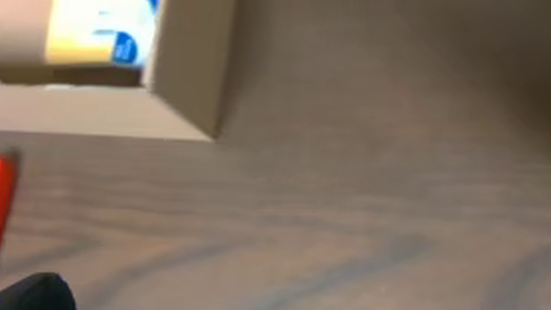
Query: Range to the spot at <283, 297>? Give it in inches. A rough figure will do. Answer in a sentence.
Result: Along the camera's viewing axis, the spot at <283, 297> is 15 inches out.
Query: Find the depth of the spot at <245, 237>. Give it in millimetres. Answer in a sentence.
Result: The estimated depth of the spot at <245, 237> from the camera is 388 millimetres.
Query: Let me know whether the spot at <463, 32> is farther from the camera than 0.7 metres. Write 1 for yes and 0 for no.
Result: 0
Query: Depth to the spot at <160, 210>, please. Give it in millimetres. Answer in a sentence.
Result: Measured from the camera, the spot at <160, 210> is 404 millimetres away.
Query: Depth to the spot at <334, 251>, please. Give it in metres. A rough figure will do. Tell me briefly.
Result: The spot at <334, 251> sits 0.37 metres from the camera.
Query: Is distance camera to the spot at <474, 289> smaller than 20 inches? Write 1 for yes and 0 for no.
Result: 1
